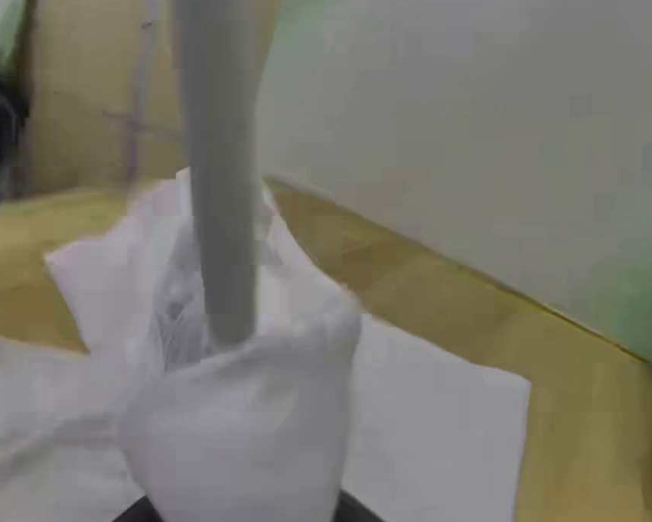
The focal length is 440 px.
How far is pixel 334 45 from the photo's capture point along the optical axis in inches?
27.03

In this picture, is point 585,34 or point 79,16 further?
point 79,16

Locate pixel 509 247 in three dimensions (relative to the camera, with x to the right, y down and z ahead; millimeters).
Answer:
(271, -20, 610)

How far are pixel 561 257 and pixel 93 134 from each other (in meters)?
1.256

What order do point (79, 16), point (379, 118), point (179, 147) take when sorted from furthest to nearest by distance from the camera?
point (79, 16)
point (179, 147)
point (379, 118)

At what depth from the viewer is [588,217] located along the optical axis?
54.2cm

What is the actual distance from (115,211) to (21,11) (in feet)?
5.369

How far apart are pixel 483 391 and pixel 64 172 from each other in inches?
57.96

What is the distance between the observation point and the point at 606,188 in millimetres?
520

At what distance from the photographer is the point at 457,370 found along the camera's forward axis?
1.438ft

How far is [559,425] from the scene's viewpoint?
1.318 feet

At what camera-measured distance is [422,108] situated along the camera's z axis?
637 millimetres

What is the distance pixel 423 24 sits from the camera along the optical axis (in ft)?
1.977

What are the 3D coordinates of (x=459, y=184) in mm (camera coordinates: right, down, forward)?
(203, -113, 634)

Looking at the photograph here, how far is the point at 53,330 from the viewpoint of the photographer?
0.310m

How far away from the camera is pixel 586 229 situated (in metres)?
0.546

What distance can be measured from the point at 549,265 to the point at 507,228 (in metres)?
0.080

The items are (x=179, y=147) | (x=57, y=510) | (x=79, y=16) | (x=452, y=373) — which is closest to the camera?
(x=57, y=510)

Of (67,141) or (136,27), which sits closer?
(136,27)

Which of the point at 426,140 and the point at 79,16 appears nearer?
the point at 426,140

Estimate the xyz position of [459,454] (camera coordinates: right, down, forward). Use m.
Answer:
(0.115, 0.157, 0.331)

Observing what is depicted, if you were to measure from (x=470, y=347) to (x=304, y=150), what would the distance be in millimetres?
451

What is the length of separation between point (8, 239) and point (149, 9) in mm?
806
